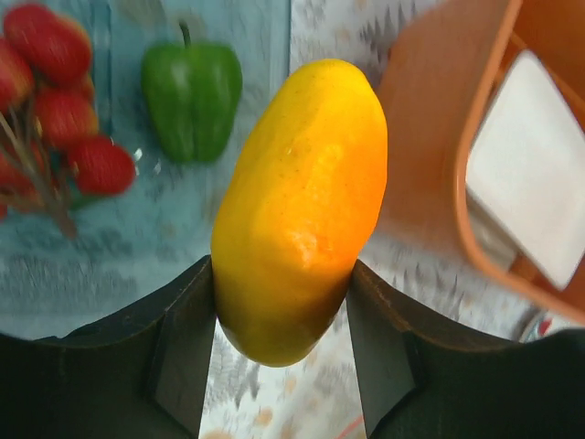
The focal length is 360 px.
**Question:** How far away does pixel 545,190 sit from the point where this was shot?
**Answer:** Looks like 0.376 metres.

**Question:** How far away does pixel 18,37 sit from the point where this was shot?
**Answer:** Looks like 0.175 metres.

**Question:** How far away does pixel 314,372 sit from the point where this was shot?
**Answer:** Looks like 0.391 metres.

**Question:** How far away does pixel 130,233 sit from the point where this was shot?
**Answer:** Looks like 0.301 metres.

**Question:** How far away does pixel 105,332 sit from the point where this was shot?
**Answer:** Looks like 0.073 metres.

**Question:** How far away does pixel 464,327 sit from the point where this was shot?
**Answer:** Looks like 0.080 metres.

